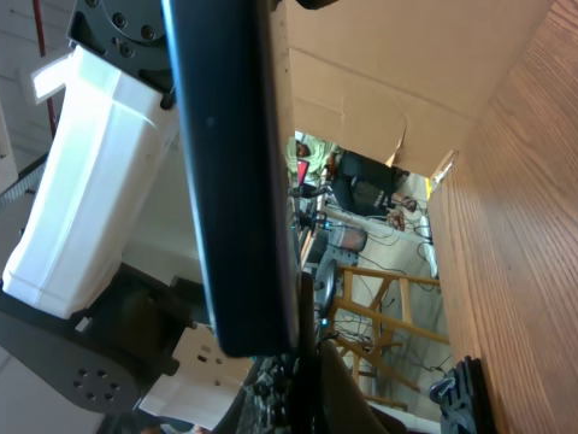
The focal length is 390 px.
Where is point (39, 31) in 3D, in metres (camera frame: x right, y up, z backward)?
(-1.693, 1.257, -2.726)

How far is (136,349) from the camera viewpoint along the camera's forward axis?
29.4cm

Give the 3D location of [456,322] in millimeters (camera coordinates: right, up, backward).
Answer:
(243, -152, -551)

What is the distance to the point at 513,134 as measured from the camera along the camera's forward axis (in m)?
0.559

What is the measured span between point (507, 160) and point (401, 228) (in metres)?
2.988

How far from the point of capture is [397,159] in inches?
30.44

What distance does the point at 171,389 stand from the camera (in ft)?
0.996

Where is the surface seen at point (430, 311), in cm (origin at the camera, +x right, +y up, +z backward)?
(85.8, -57.2, -232.1)

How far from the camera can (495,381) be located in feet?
1.421

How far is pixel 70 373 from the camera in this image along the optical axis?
0.931ft

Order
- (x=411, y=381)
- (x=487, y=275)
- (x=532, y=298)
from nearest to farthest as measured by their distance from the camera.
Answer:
(x=532, y=298)
(x=487, y=275)
(x=411, y=381)

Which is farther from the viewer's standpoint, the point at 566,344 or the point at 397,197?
the point at 397,197

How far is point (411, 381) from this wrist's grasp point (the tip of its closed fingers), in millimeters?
2460

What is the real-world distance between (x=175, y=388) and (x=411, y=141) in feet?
2.012

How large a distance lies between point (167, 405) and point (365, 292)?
2710mm

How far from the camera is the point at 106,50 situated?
0.654ft

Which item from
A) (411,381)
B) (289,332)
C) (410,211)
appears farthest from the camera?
(410,211)

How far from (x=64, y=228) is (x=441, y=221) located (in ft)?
2.038

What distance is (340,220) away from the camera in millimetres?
3474

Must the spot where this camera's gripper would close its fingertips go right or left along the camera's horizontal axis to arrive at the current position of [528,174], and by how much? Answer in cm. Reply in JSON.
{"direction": "right", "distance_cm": 30.8}

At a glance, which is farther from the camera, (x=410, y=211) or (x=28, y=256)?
(x=410, y=211)

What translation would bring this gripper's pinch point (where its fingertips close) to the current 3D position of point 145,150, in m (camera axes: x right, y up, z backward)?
(-0.087, 0.073, -0.133)

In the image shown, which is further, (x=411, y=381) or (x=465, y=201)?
(x=411, y=381)

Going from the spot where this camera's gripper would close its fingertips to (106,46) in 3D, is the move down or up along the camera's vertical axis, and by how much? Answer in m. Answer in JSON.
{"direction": "up", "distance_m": 0.119}

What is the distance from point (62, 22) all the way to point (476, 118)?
122.94 inches

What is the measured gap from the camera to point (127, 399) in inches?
11.41

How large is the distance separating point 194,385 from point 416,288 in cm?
249.3
